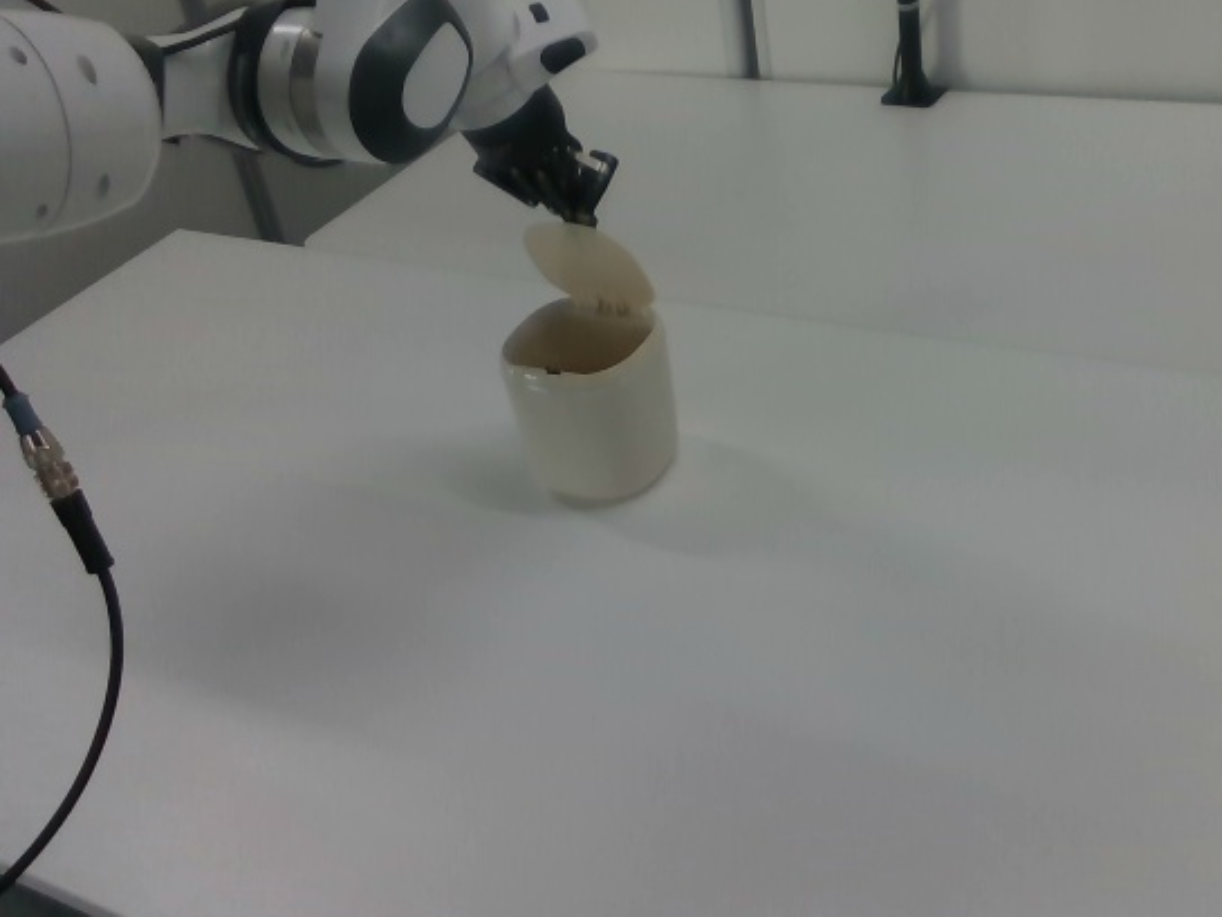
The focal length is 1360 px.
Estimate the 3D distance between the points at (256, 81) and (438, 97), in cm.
11.5
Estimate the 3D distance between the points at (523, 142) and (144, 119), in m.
0.360
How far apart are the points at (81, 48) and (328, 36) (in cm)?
20.6
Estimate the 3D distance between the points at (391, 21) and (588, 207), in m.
0.279
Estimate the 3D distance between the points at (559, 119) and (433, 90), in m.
0.170
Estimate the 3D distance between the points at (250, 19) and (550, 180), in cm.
25.8
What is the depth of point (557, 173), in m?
1.065
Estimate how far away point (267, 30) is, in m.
0.872
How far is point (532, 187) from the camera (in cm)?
108.7
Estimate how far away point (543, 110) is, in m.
1.007
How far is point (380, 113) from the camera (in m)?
0.845
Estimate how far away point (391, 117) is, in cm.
85.0
